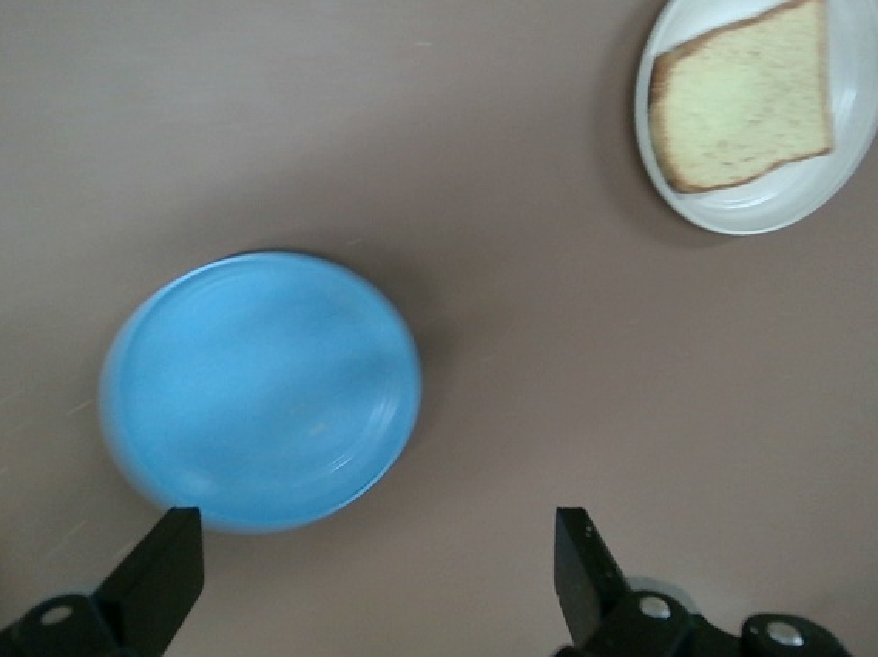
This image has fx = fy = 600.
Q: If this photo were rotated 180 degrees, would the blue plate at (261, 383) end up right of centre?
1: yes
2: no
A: 1
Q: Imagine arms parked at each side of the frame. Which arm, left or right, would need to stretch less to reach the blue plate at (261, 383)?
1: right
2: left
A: 2
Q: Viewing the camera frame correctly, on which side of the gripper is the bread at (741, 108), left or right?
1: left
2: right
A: 2
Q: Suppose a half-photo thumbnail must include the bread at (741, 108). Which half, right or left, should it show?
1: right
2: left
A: 1
